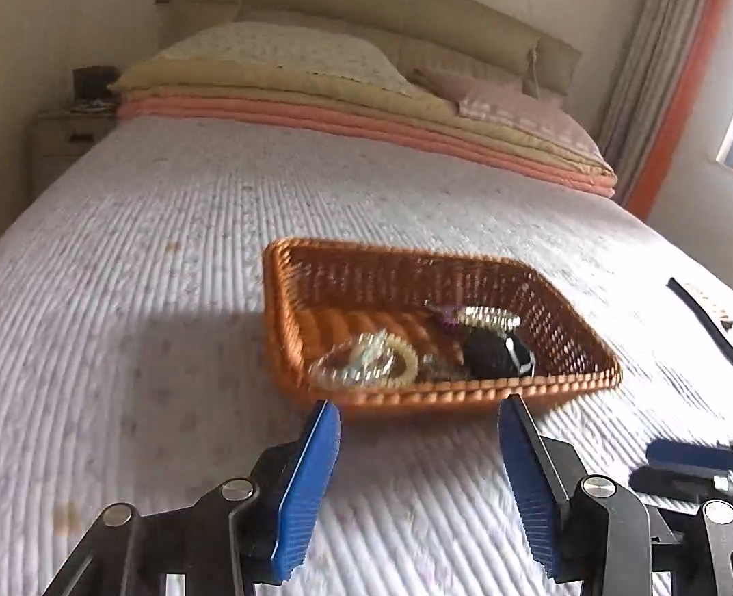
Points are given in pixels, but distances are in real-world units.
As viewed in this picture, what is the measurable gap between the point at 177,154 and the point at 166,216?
0.916 ft

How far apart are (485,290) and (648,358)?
26.4cm

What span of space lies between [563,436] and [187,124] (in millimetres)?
997

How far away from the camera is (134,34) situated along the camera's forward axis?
134.9 centimetres

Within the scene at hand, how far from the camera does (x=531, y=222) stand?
841 mm

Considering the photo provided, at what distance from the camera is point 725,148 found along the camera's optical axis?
1.413m

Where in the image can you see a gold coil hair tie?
(489, 319)

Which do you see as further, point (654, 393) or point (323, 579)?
point (654, 393)

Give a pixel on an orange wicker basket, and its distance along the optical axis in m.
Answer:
(284, 324), 0.268 m

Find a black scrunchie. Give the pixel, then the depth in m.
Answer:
(493, 356), 0.323 m

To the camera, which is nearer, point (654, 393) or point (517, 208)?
point (654, 393)

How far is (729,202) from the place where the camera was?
139.8 centimetres

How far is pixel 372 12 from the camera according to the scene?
141.9 centimetres

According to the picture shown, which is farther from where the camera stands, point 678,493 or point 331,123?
point 331,123

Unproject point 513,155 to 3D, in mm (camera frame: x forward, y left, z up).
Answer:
(1292, -482, 480)

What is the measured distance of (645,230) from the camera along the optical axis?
121.3cm

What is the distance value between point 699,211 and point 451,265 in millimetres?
1969

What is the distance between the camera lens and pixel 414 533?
0.227 m

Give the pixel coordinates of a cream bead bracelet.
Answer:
(377,358)

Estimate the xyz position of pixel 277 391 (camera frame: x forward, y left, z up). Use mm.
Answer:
(303, 67, -68)

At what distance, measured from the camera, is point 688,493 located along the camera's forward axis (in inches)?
5.48
